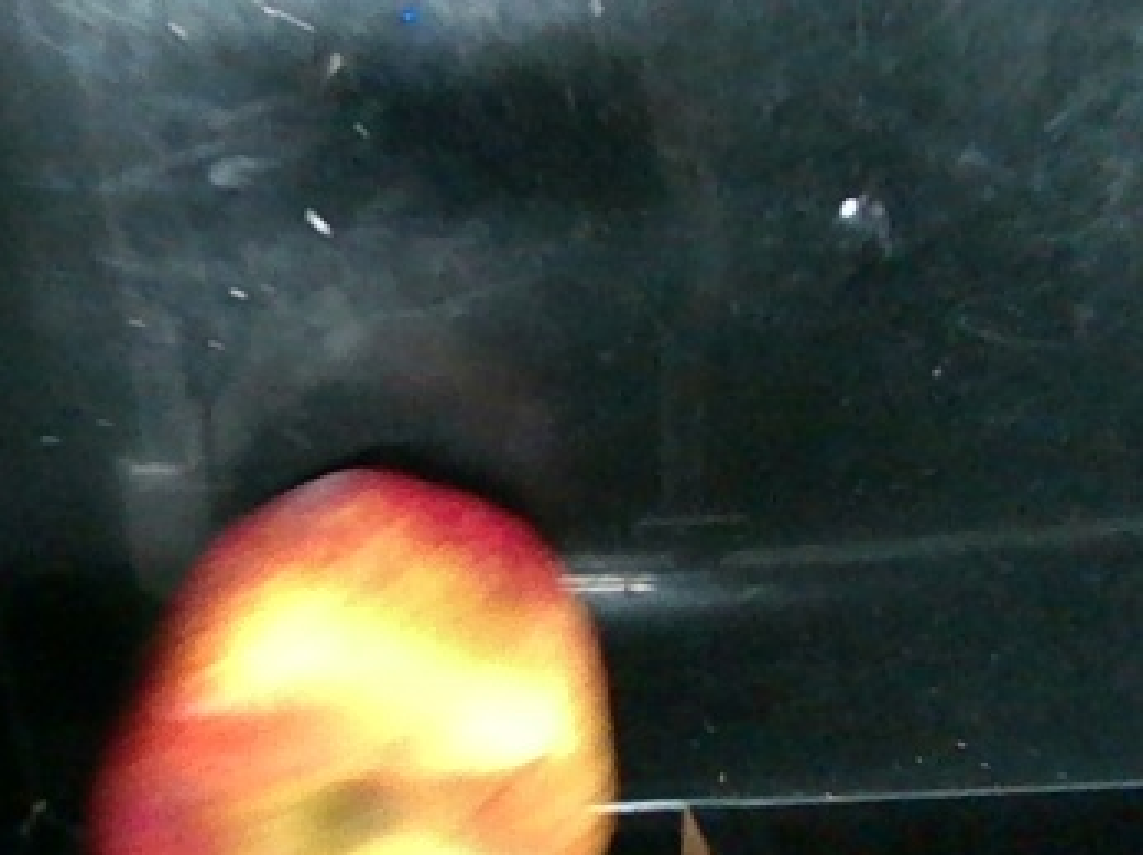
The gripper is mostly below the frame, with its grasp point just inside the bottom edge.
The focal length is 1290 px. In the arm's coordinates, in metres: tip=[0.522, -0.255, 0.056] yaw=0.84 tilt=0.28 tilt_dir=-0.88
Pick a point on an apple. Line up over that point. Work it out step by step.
Apple: pixel (358, 751)
Spot straight below the gripper: (320, 791)
Offset right in the image ≈ 0.005 m
Offset up in the image ≈ 0.003 m
Image right, in the arm's axes = (cos(yaw), sin(yaw)) = (cos(0.84), sin(0.84)) = (0.667, 0.745)
Image up, in the arm's axes = (-sin(yaw), cos(yaw)) = (-0.745, 0.667)
Move = offset right × image right + offset up × image up = 0.005 × (0.667, 0.745) + 0.003 × (-0.745, 0.667) = (0.001, 0.006) m
New position = tip + move = (0.522, -0.255) + (0.001, 0.006) = (0.523, -0.249) m
Length of the move = √(0.001² + 0.006²) = 0.006 m
Lined up to begin with (within 0.02 m)? 0.006 < 0.02, so yes
